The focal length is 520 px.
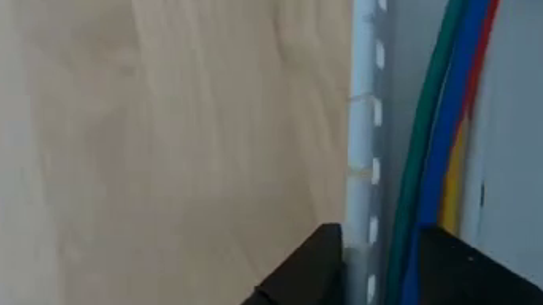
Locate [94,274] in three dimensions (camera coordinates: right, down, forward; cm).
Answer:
(-5.4, 3.7, 16.5)

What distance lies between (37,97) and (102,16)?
34mm

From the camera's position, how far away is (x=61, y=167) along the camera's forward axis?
171 mm

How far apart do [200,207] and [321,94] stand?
4.8 centimetres

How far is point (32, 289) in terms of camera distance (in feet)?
0.566

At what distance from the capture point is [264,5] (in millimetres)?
149

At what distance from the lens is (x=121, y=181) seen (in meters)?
0.163

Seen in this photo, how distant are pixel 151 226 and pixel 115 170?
21 millimetres

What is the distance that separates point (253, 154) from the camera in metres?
0.149

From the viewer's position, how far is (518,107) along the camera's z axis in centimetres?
11.4

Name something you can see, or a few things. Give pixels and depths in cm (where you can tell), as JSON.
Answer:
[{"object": "slotted white duct", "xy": [494, 153], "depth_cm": 11.5}, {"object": "cables", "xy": [448, 135]}]

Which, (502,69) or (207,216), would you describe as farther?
(207,216)

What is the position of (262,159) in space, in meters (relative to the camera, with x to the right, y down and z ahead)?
(-0.002, 0.002, 0.148)

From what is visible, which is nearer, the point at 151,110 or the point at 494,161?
the point at 494,161

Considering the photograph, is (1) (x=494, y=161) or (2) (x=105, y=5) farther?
(2) (x=105, y=5)

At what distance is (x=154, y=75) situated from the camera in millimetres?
160

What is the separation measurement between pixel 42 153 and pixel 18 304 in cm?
4.9

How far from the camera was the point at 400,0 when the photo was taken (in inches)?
4.91
